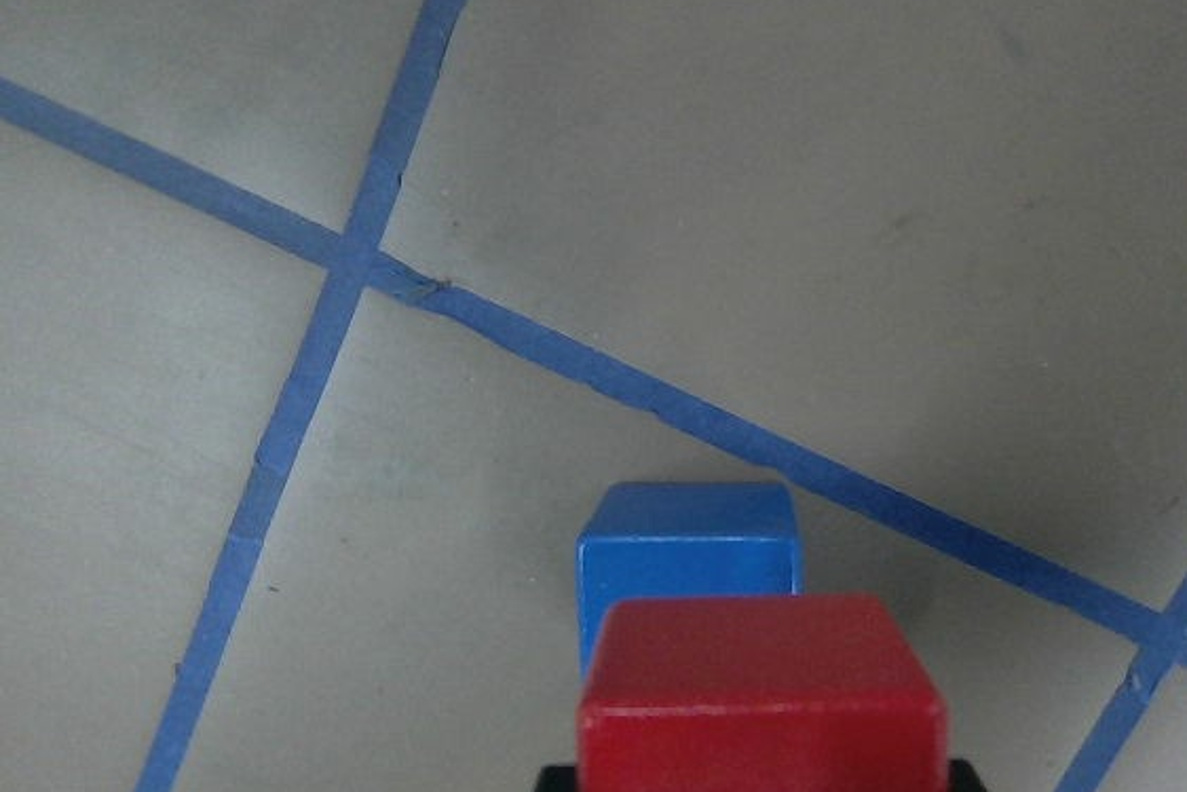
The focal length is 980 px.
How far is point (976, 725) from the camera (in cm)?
26.8
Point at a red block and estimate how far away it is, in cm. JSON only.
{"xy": [761, 761], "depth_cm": 13.1}
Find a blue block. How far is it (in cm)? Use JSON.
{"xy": [689, 562], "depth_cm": 21.1}
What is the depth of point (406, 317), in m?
0.26
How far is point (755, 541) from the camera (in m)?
0.21
